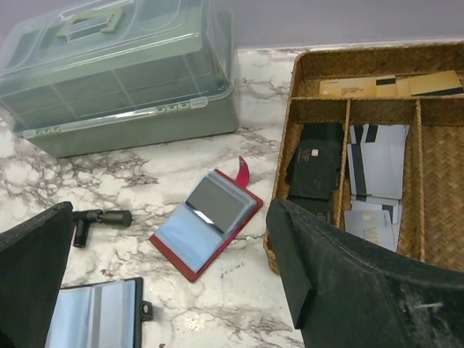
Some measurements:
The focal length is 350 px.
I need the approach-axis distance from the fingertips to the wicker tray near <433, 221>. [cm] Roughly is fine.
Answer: 14
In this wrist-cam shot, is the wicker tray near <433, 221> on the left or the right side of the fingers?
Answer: right
